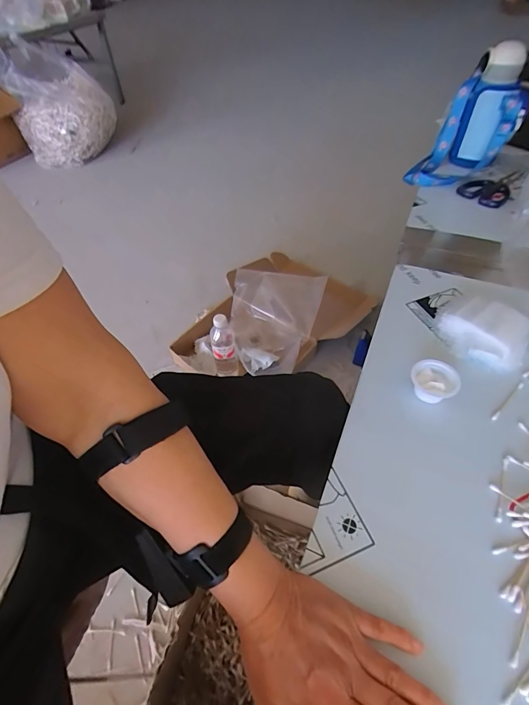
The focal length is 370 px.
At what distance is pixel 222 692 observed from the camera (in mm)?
589

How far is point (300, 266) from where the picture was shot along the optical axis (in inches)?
50.31

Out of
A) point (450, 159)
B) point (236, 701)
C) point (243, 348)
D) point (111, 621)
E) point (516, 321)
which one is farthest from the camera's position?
point (243, 348)

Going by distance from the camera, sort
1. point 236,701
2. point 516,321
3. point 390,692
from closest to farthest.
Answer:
point 390,692, point 516,321, point 236,701

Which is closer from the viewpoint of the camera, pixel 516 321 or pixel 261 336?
pixel 516 321

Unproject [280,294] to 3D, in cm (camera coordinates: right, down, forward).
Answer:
(4.5, -16.7, 105.5)

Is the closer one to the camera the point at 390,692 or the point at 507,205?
the point at 390,692

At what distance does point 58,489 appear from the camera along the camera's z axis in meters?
0.295

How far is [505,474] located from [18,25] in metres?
2.824

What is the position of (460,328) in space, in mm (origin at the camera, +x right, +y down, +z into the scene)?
(259, -32, 484)

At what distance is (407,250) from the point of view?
2.139 ft

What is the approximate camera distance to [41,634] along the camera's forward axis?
0.974 ft

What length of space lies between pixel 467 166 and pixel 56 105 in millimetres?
1816

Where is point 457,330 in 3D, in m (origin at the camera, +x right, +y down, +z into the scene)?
(0.256, -0.029, 0.486)

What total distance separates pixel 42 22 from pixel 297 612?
272.3 centimetres

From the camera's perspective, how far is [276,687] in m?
0.268

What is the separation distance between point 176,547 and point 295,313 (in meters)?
0.800

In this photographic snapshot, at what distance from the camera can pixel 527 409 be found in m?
0.430

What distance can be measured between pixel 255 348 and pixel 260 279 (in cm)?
21.7

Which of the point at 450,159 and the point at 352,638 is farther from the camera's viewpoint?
the point at 450,159

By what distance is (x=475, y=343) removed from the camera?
468 mm

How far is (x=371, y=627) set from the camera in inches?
11.71

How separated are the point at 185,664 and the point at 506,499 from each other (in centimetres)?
58.1
